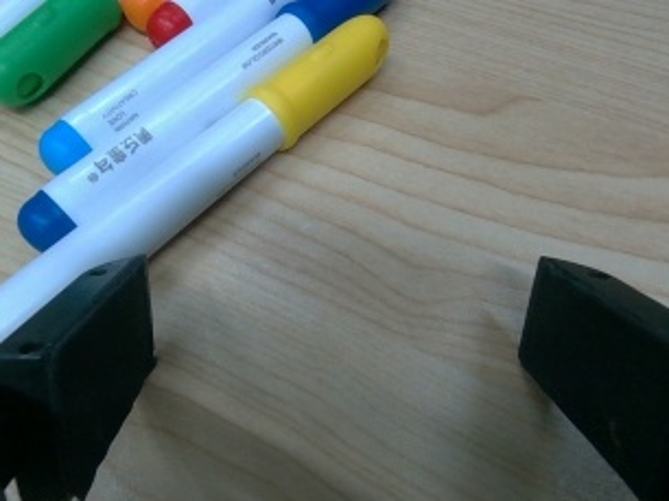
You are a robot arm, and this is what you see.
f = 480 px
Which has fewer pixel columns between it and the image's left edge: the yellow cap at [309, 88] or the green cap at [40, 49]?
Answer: the green cap
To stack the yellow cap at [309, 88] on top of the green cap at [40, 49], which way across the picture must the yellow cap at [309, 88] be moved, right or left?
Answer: left
